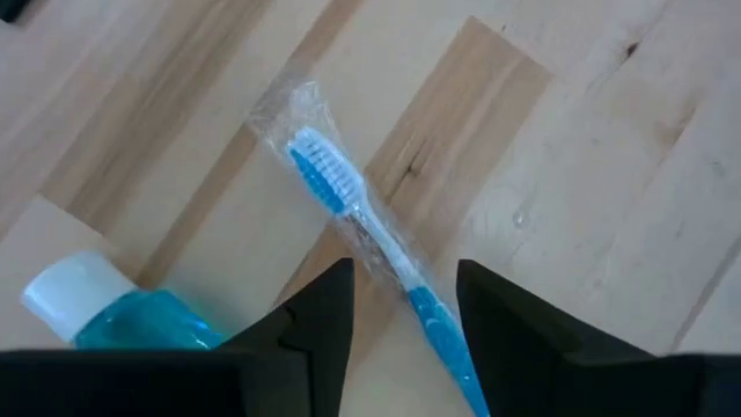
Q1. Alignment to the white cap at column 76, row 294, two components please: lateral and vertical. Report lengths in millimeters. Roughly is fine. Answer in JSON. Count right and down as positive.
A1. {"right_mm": -95, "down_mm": 5}

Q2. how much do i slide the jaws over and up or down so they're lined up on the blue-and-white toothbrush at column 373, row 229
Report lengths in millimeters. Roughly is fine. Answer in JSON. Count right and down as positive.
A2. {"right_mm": -10, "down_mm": -3}

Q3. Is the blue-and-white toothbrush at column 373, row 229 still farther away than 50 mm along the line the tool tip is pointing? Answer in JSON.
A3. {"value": false}

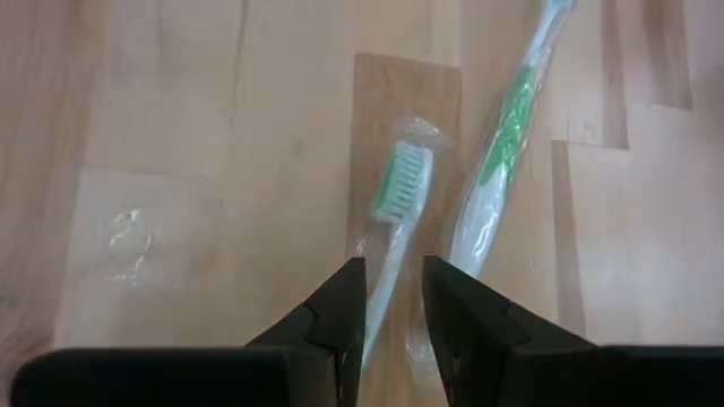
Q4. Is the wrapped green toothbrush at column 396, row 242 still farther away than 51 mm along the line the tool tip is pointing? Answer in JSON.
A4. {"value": false}

